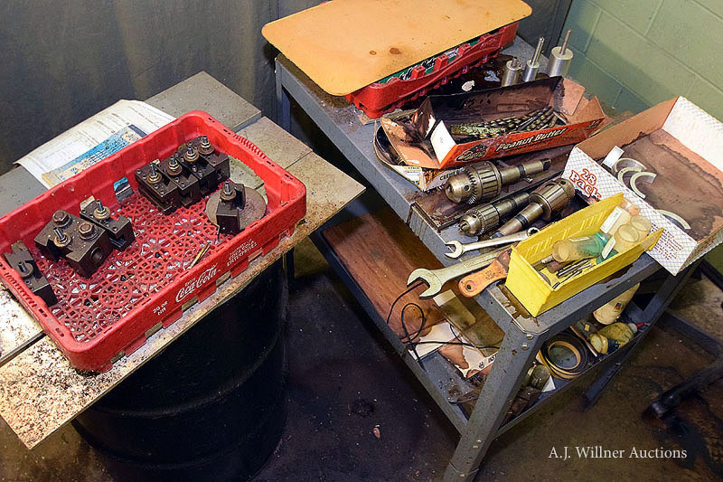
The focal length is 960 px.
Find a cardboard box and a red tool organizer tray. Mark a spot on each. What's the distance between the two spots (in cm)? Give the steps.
Cardboard box: pixel (491, 105), depth: about 190.4 cm
Red tool organizer tray: pixel (433, 80), depth: about 193.7 cm
Difference across the image: about 12.6 cm
Depth difference = 193.7 - 190.4 = 3.3 cm
Total distance = sqrt(difference across the image^2 + depth difference^2) = sqrt(12.6^2 + 3.3^2) = 13.0 cm
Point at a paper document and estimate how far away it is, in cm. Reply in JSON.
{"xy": [92, 140], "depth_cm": 184.8}
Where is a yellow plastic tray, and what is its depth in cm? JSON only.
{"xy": [543, 247], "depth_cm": 163.2}
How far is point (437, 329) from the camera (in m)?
2.05
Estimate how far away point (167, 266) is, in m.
1.66
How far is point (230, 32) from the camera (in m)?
2.19
